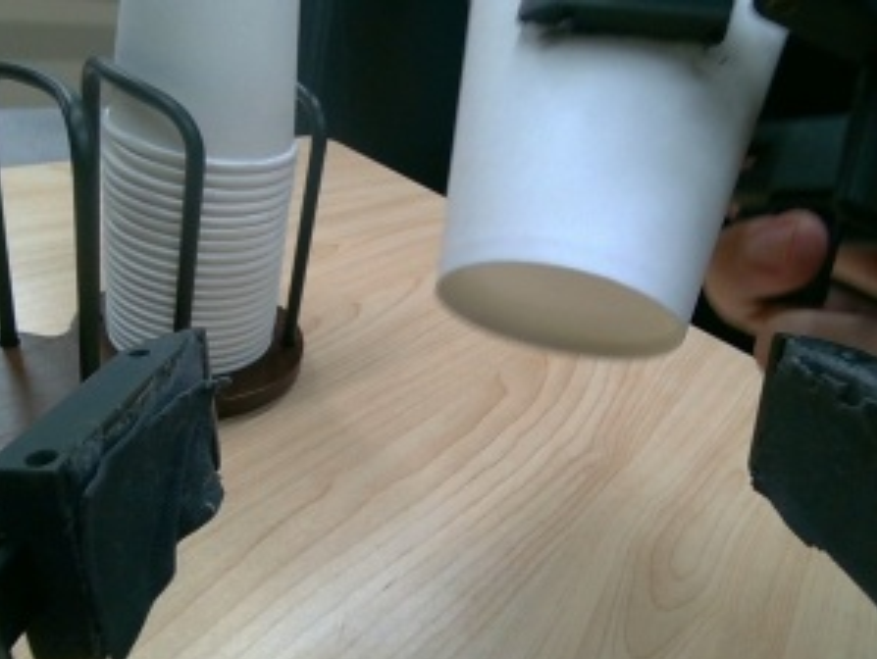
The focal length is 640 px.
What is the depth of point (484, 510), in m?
0.276
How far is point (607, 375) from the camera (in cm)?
39.5
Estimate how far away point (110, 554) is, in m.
0.070
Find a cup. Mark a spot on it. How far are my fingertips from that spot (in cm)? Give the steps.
Where the fingertips would meet: pixel (478, 364), depth ≈ 11.2 cm
Cup: pixel (604, 122), depth ≈ 11.4 cm
Ahead = object depth - fingertip depth = 11.4 - 11.2 = 0.2 cm
Right of the fingertips ≈ 2.3 cm
Down from the fingertips ≈ -4.3 cm
Total distance = √(ahead² + right² + down²) = √(0.2² + 2.3² + (-4.3)²) = 4.9 cm
